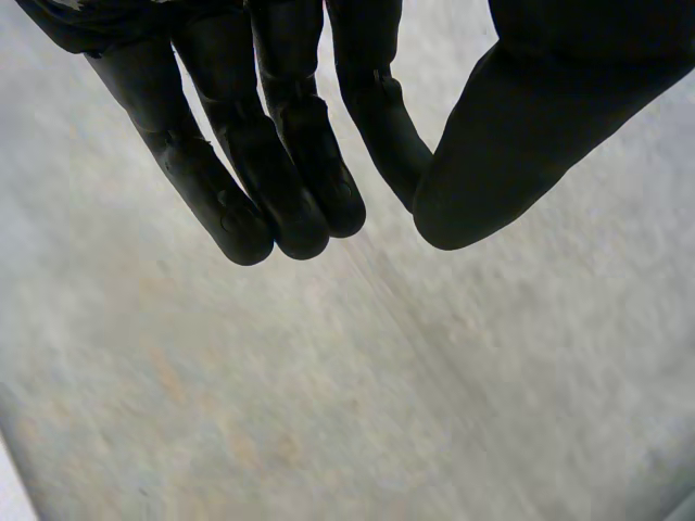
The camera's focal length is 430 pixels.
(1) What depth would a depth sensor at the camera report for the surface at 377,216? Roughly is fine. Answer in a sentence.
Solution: The range from the camera to the surface at 377,216 is 72 cm.
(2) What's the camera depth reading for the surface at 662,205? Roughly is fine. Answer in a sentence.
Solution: The distance from the camera to the surface at 662,205 is 77 cm.
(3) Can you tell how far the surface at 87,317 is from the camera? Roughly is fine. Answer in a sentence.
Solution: Seen from the camera, the surface at 87,317 lies at a depth of 65 cm.
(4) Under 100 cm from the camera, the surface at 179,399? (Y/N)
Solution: Y
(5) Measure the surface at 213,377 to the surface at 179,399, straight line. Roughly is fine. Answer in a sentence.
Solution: Going straight from the surface at 213,377 to the surface at 179,399 covers 6 cm.
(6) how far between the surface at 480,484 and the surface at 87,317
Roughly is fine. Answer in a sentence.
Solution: The direct distance between the surface at 480,484 and the surface at 87,317 works out to 65 cm.
